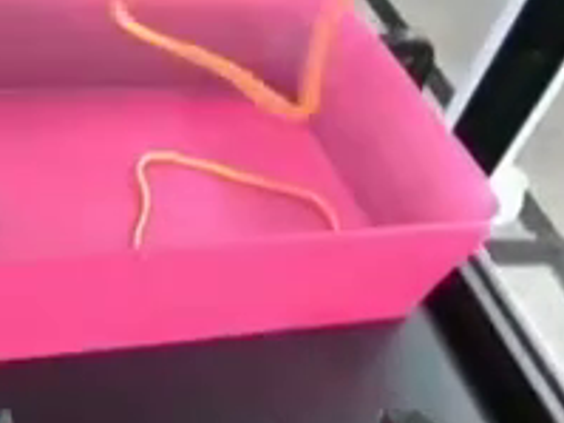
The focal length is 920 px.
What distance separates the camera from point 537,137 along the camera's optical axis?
231.1cm

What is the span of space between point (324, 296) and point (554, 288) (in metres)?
1.60

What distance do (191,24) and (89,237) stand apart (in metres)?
0.14

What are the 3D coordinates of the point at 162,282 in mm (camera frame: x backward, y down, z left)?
(-340, 26, 45)

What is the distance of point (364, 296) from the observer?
406mm

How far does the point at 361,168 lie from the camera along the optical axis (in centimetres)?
47.6

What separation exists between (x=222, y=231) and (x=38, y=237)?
0.09 metres

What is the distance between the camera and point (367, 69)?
1.566 feet

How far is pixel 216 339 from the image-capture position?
389 mm

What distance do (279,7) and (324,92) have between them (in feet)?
0.17

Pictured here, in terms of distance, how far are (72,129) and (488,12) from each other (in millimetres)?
2425

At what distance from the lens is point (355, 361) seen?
0.41 m

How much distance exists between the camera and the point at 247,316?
1.260 feet

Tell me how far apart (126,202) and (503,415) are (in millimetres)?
192

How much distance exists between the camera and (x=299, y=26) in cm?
51.1

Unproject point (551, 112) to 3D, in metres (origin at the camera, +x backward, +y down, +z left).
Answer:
(-2.426, -0.235, -0.641)

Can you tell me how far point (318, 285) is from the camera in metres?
0.38

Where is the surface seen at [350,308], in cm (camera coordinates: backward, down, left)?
(-40.8, 4.2, -2.8)
